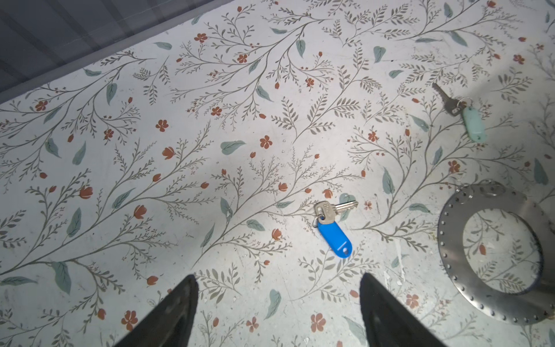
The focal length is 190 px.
Distance (the blue-tagged key at (333, 231), the mint-tagged key at (468, 120)) (millimetres): 236
distance from camera to the mint-tagged key at (468, 120) (millimetres): 263
measured depth of the blue-tagged key at (333, 231) (millimetres): 224
camera range gap the spot at pixel (377, 41) over the bench at (150, 150) (millimetres): 48
the spot at pixel (260, 335) ↔ the bench at (150, 150) distance (millimetres): 242
farther from lens, the spot at pixel (260, 335) or the spot at pixel (170, 29): spot at pixel (170, 29)
point-to-point distance the spot at pixel (86, 199)–the spot at pixel (170, 29) (millimetres): 263
